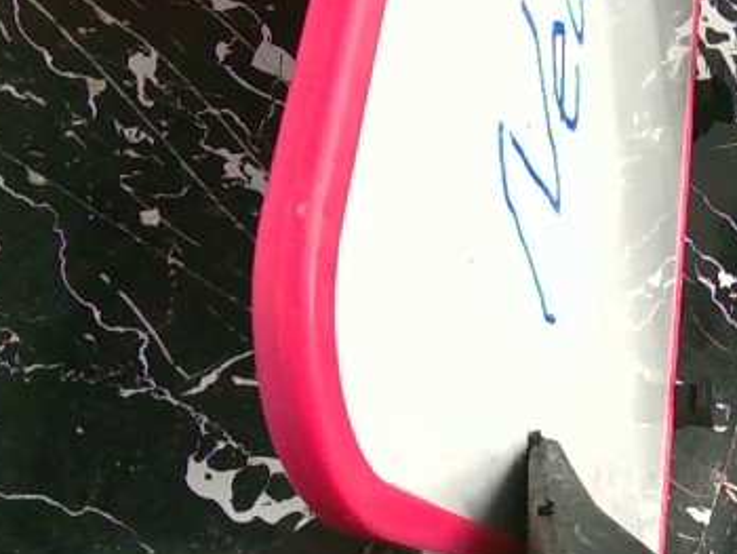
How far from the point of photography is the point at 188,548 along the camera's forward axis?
264mm

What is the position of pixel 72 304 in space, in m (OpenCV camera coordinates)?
(-0.093, 0.009, 0.276)

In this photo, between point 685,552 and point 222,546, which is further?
point 685,552

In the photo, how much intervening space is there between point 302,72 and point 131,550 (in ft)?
0.714

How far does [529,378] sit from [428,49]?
64mm

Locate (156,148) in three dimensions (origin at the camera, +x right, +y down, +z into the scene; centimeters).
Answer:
(-7.2, -4.4, 30.1)

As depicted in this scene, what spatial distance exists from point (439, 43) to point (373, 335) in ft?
0.129

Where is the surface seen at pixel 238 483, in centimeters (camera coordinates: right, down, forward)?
(-4.3, 6.9, 27.5)

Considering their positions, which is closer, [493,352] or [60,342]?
[493,352]

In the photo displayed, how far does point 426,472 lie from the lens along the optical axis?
9.6 cm

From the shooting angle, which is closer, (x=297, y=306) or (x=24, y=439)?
(x=297, y=306)

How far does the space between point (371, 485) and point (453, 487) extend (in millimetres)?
24

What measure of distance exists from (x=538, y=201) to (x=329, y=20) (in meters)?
0.073

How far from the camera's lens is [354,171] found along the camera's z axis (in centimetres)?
8.0

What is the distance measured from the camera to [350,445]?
0.078 m

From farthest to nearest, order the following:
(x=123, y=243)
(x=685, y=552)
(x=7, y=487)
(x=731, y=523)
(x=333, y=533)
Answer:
(x=731, y=523)
(x=685, y=552)
(x=123, y=243)
(x=7, y=487)
(x=333, y=533)

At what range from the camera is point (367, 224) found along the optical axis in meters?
0.083

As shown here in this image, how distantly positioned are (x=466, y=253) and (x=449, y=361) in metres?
0.016

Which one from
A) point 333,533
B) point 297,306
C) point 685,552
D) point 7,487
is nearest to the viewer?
point 297,306

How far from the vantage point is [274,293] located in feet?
0.238

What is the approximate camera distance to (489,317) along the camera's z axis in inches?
4.73

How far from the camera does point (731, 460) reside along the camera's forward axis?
355 mm

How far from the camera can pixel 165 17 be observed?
0.317 m
